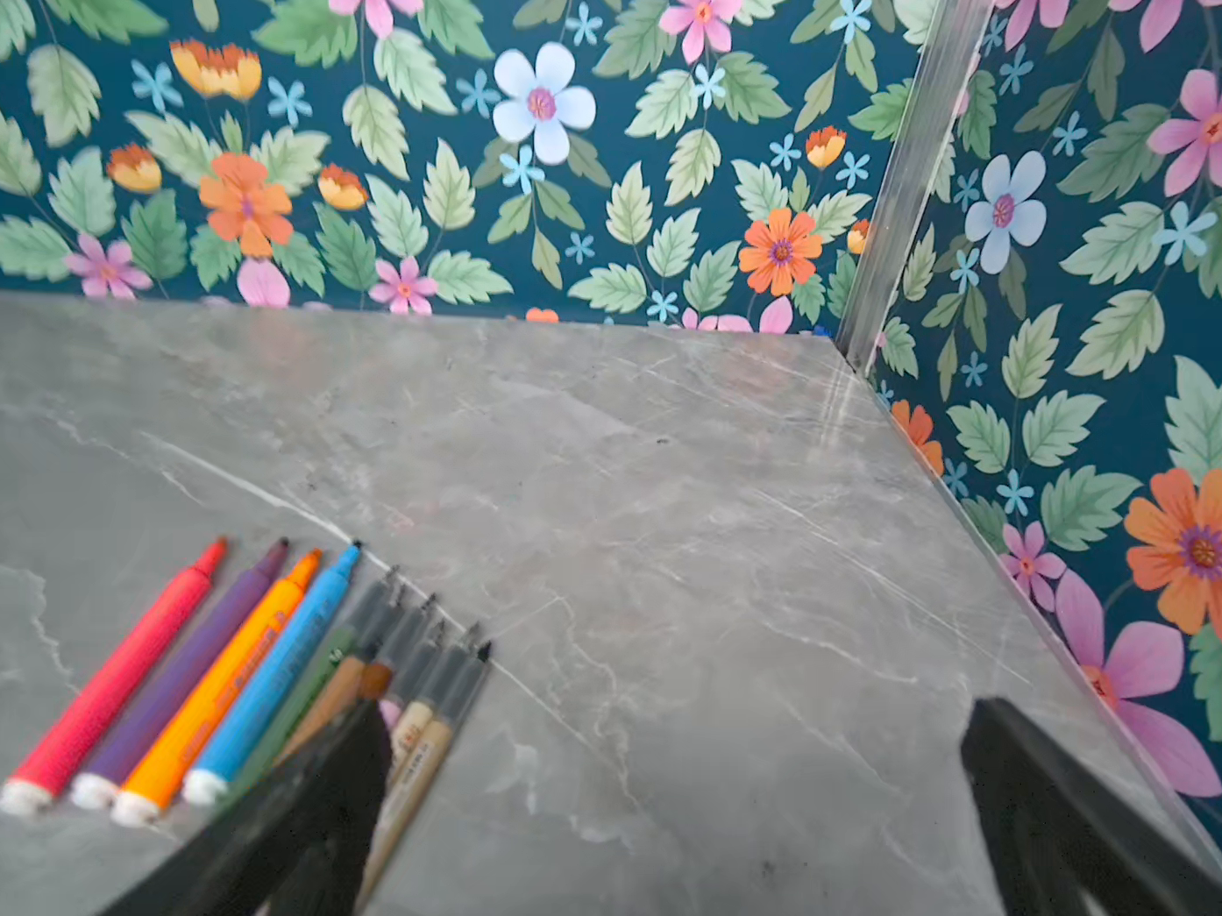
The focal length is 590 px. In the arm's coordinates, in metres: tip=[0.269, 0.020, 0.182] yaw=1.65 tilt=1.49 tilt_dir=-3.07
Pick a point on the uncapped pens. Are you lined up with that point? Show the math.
Uncapped pens: pixel (230, 685)
Where the gripper would land if lowered vertically: below the image
Error right in the image ≈ -0.171 m
Error up in the image ≈ 0.099 m
Image right, in the arm's axes = (cos(yaw), sin(yaw)) = (cos(1.65), sin(1.65)) = (-0.079, 0.997)
Image up, in the arm's axes = (-sin(yaw), cos(yaw)) = (-0.997, -0.079)
Move = error right * image right + error up * image up = -0.171 * (-0.079, 0.997) + 0.099 * (-0.997, -0.079) = (-0.085, -0.178) m
Target = tip + move = (0.269, 0.020) + (-0.085, -0.178) = (0.184, -0.158) m
Distance to move = sqrt((-0.085)^2 + (-0.178)^2) = 0.197 m
Lined up (within 0.02 m)? 0.197 >= 0.02, so no
